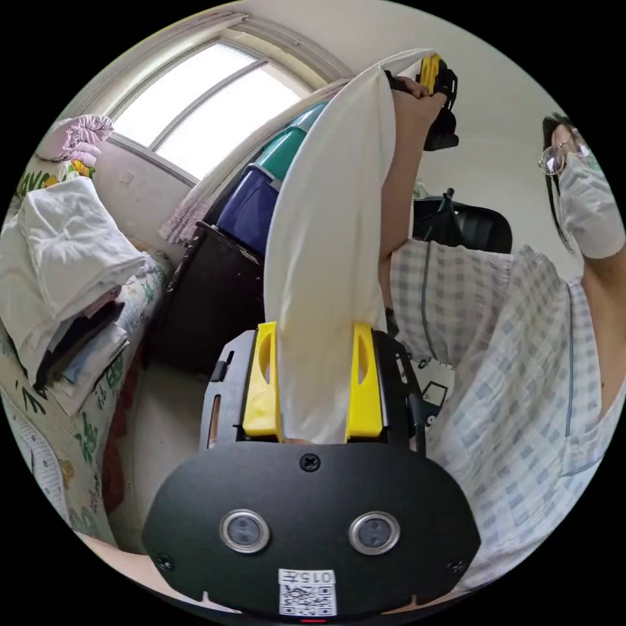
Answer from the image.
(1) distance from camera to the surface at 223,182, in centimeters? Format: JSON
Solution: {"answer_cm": 89.8}
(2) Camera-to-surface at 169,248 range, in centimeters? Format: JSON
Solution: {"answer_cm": 101.1}
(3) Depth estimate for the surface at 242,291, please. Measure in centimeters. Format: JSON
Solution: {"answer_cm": 86.8}
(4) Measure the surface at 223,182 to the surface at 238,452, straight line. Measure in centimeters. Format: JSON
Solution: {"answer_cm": 138.4}
